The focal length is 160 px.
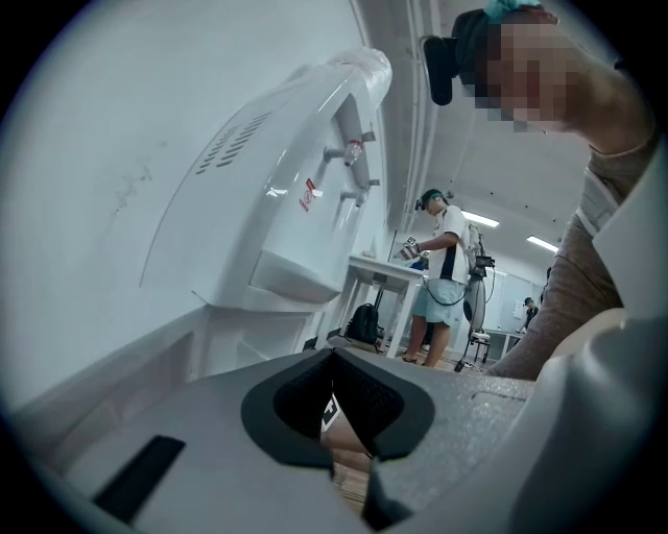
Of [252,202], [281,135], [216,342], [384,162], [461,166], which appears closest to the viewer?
[252,202]

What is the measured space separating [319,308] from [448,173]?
4.551m

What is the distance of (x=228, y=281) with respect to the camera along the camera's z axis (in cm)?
11.0

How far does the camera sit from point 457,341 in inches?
129.29

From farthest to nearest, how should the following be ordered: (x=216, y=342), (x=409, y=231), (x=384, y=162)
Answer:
1. (x=409, y=231)
2. (x=384, y=162)
3. (x=216, y=342)

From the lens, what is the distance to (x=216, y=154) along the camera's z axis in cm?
19.4

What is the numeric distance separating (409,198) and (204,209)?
12.242 ft

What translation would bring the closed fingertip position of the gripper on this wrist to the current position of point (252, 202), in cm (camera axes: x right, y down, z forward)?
(-7.5, -10.8, 0.6)

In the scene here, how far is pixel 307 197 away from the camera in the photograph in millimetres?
225

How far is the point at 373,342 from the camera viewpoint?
1.910m

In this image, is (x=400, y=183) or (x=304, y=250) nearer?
(x=304, y=250)

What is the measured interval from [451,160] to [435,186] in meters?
0.883

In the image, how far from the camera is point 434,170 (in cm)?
307.0

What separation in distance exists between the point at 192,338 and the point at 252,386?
3.05 inches

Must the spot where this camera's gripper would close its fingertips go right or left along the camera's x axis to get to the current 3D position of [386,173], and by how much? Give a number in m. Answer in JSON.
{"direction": "right", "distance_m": 0.832}

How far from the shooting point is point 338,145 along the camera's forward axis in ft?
0.847

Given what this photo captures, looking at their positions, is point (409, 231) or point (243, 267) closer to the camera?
point (243, 267)

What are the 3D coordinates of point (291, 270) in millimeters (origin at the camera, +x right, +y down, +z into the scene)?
(-43, 2, 157)

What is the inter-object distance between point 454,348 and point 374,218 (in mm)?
4006

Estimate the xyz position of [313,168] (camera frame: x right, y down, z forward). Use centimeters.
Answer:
(-3.1, -15.4, 21.7)

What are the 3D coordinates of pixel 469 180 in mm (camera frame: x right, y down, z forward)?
(3329, -2168, 2872)

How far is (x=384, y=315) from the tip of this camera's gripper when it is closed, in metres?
3.349

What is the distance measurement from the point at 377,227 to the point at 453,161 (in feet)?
8.467

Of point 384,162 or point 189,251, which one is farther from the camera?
point 384,162

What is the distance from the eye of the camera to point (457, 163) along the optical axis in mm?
2601

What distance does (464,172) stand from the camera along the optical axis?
2738 millimetres

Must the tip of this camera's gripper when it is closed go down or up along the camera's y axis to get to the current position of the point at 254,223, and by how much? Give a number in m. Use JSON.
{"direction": "up", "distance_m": 0.091}
